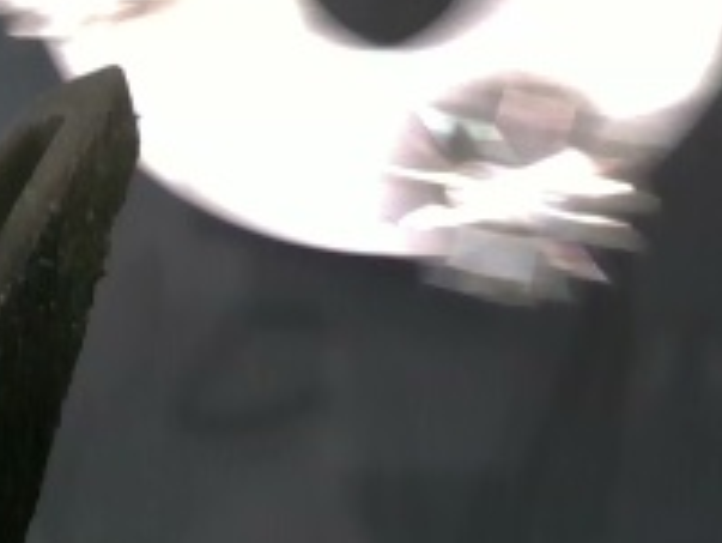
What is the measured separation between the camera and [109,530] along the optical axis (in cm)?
29.0

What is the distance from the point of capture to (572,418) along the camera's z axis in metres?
0.269

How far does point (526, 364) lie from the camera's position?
26.6cm

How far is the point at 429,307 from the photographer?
0.864 ft

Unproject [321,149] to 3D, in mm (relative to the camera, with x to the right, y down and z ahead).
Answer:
(-8, -26, 249)

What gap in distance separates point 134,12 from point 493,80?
75 millimetres

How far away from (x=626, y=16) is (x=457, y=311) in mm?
75

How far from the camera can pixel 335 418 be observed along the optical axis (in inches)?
10.82

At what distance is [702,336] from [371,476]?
0.083m

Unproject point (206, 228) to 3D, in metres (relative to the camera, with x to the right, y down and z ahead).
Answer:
(-0.033, -0.010, 0.262)

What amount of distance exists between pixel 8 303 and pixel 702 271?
19.1 cm

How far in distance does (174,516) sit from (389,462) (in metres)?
0.053

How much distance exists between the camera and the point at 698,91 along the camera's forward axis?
0.240 meters

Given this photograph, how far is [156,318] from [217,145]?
0.148 ft

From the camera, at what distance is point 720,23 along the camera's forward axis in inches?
9.24

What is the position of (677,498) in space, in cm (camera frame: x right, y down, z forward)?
(7.5, 5.3, 27.3)

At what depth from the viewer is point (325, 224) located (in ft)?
0.830

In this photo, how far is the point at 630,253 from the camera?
0.836 ft
